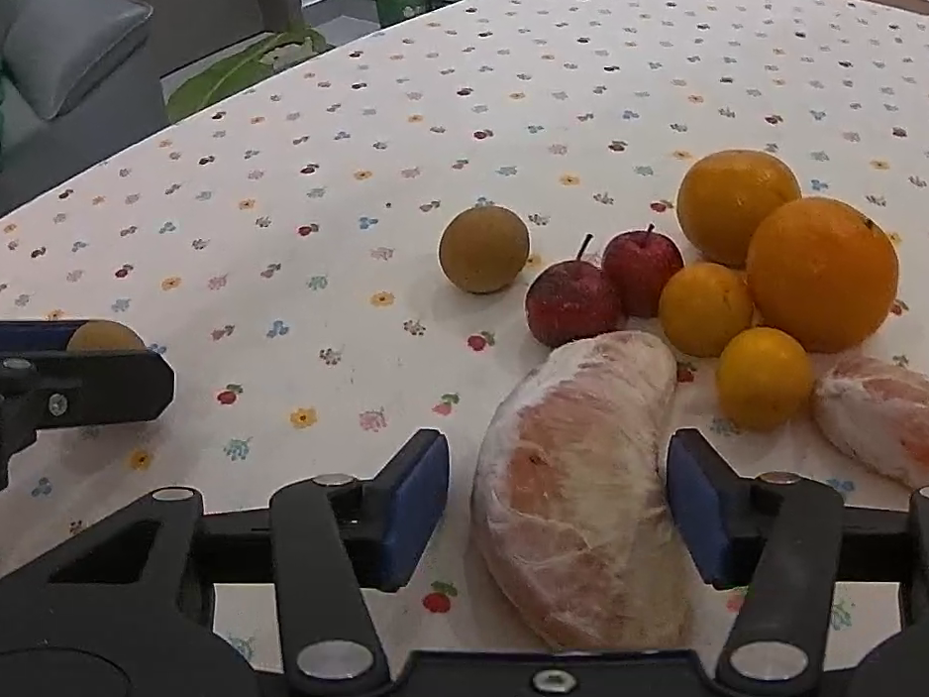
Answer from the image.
Input: Which has less clearance from the photo's bottom edge, the small yellow fruit @ (767, 374) or the orange @ (821, 266)?
Output: The small yellow fruit
Input: Suppose a half-photo thumbnail must include the small yellow fruit @ (767, 374). Which half, left or right, should it show?
Output: Right
Input: Rotating the image by a half turn, which half holds the small yellow fruit @ (767, 374), right or left?
Output: Left
